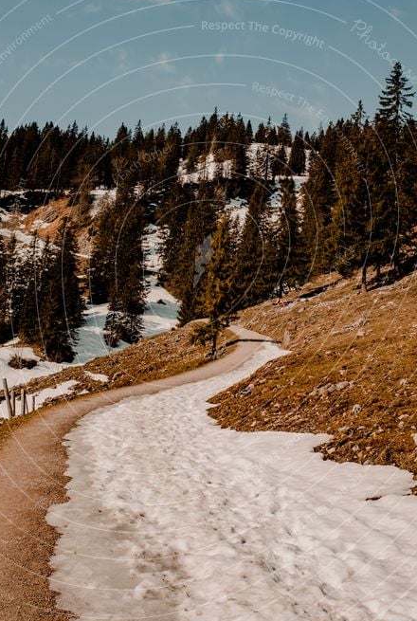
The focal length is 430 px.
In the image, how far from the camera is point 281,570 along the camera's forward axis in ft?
25.1

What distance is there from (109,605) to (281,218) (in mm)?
62340

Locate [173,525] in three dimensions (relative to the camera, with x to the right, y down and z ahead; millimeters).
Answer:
(-755, 4653, 9647)

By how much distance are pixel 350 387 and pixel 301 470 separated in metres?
5.34

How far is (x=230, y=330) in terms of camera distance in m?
55.0

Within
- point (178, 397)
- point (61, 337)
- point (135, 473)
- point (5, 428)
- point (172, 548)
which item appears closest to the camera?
point (172, 548)

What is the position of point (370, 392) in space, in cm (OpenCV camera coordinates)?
(547, 275, 1491)

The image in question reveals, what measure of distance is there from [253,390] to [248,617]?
15.5 metres

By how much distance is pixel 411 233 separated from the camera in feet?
184

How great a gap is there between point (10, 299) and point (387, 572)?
7901 cm

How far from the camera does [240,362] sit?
3624 centimetres

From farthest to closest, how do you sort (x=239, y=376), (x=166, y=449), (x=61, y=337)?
(x=61, y=337)
(x=239, y=376)
(x=166, y=449)

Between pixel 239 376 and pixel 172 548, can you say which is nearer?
pixel 172 548

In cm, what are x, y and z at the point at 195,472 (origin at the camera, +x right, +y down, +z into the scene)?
(-38, 477, 1305)

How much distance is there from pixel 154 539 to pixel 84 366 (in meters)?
38.4

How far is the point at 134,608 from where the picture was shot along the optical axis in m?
6.83

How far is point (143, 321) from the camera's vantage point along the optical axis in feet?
257

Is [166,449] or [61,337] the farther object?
[61,337]

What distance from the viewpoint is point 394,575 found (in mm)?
6888

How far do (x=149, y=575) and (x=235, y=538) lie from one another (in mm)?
1878

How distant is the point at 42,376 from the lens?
160ft

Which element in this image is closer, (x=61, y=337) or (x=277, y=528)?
(x=277, y=528)

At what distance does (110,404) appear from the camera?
24.7 m
